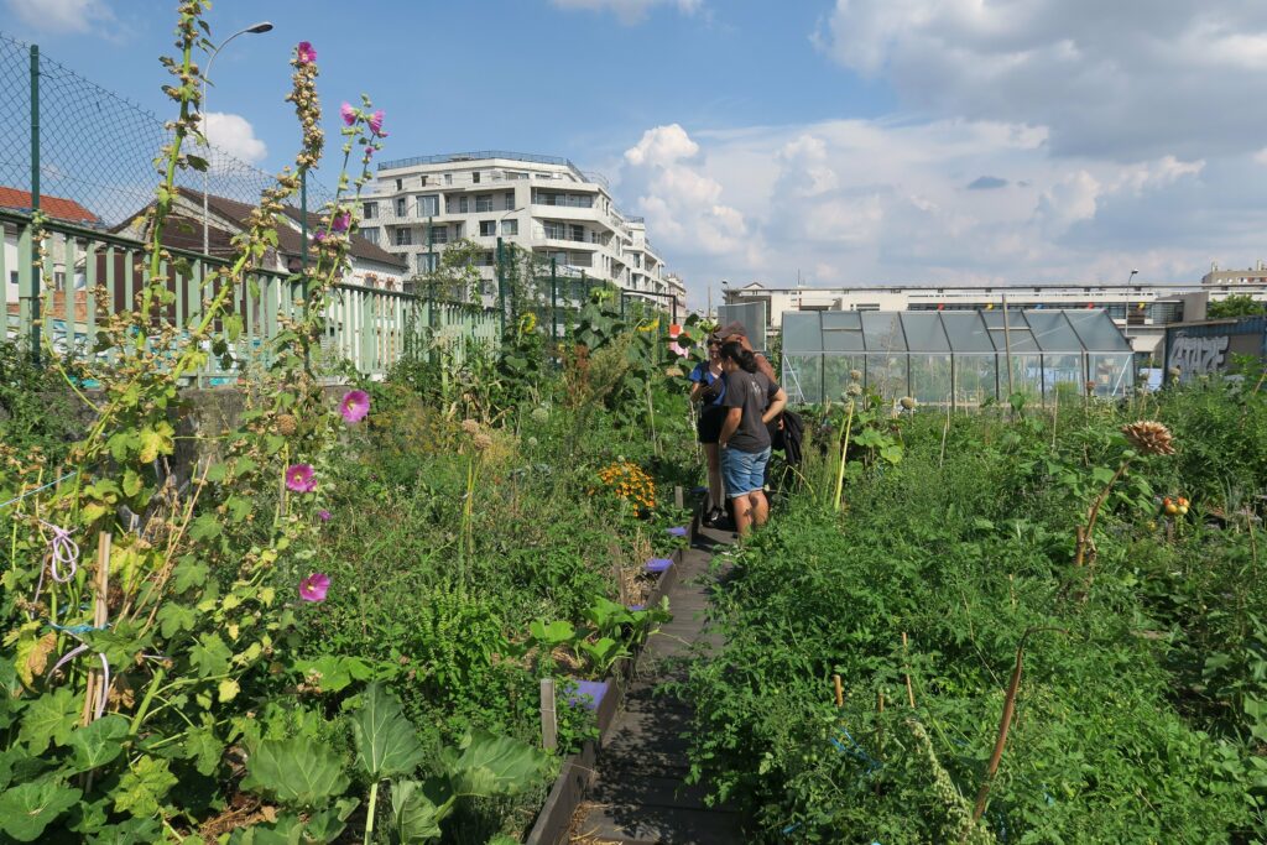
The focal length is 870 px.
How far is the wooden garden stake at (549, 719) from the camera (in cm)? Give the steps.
Edges: (547, 677), (549, 751)
Physical span ≈ 26.6 cm
Span in the image = √((549 - 547)² + (751 - 677)²) = 74 px
Distance from the camera = focal length × physical span / span in the image = 870 × 26.6 / 74 = 312.7 cm
